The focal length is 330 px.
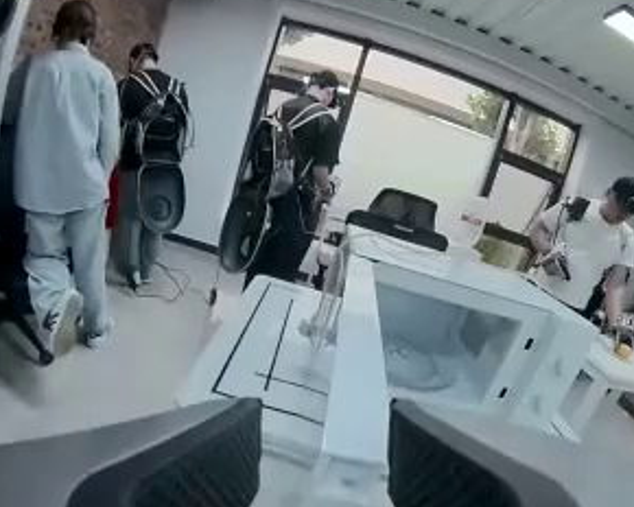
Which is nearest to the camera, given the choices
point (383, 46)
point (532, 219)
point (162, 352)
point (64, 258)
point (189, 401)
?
point (189, 401)

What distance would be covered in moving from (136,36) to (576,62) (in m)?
4.209

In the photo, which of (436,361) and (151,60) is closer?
(436,361)

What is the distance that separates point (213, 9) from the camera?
2.851 metres

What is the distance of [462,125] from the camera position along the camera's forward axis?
3272 millimetres

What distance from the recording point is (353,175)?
347.8 cm

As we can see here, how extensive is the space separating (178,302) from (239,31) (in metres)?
2.681

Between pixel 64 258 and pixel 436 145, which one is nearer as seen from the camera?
pixel 64 258

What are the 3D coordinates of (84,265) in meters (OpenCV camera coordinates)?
(-1.103, 0.063, 1.392)

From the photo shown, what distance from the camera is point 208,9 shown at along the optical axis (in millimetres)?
2853

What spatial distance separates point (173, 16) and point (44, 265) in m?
3.052

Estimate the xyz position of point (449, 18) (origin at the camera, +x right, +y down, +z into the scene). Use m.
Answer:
(1.264, -2.270, 2.630)

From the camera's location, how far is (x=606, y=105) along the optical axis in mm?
2696

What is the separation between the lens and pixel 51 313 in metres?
1.039

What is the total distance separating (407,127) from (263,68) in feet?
5.323

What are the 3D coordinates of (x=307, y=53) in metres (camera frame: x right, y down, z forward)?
(-0.116, -2.107, 3.149)

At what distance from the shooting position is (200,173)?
130.10 inches

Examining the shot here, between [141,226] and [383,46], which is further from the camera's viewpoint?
[383,46]

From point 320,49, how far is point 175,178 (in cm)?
217.8

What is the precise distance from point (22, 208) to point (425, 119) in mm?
3466

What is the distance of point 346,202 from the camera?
3.553 m

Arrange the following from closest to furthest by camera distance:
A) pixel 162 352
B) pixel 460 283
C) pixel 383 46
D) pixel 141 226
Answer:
pixel 460 283 < pixel 162 352 < pixel 141 226 < pixel 383 46

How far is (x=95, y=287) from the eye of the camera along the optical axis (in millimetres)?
1468
